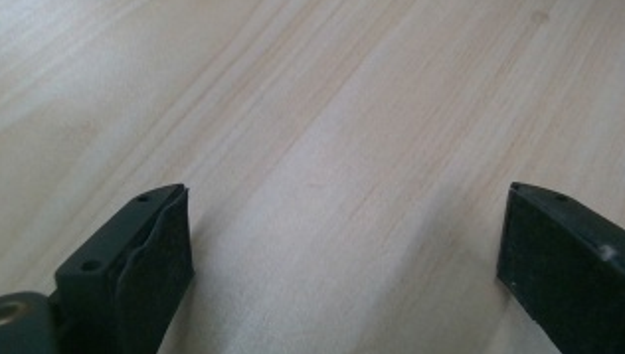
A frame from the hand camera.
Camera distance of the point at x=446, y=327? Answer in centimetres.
~10.0 centimetres
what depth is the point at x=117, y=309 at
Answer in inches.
~2.4 inches
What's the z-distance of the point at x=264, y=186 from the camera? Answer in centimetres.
~11.6 centimetres
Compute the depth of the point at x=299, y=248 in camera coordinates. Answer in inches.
~4.3 inches
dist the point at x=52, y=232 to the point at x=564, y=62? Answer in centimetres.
~15.8 centimetres
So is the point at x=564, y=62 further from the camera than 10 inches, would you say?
no
